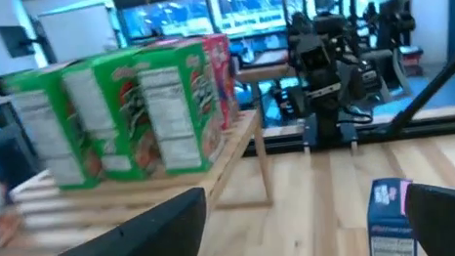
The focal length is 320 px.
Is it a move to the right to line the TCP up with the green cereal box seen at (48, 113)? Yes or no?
No.

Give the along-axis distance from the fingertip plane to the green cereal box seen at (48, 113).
Roughly 7.8 inches.

